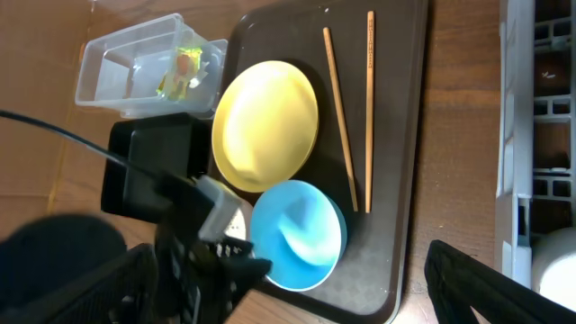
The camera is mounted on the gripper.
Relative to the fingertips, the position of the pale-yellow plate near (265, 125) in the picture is higher.
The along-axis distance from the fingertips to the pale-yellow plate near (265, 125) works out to 32.8 cm.
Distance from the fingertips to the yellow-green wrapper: 39.9 cm.
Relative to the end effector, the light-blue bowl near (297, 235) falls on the right.
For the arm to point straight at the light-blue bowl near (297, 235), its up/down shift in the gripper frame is 15.8 cm down.
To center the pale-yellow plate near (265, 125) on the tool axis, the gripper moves 3.0 cm to the left and 5.6 cm down.
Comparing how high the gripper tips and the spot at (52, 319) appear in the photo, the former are higher.
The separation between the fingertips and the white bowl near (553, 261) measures 17.4 cm.
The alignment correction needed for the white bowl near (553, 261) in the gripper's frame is 15.6 cm to the right and 5.2 cm down.
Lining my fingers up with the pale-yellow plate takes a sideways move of 3.0 cm to the left.
